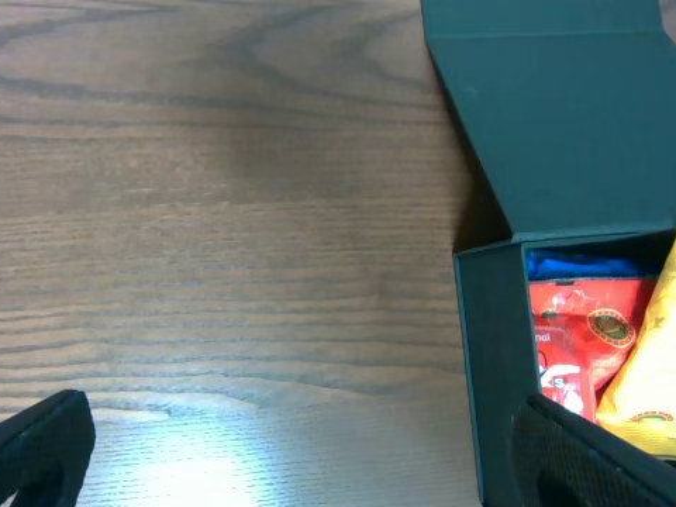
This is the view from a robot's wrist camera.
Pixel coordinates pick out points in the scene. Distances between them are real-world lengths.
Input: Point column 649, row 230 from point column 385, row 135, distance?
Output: 17.6 cm
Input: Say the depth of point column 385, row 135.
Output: 34.5 cm
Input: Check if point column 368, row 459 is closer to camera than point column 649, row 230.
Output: nope
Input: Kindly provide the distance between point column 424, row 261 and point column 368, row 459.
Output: 14.6 cm
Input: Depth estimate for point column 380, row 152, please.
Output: 34.3 cm
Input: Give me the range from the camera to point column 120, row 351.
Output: 29.5 cm
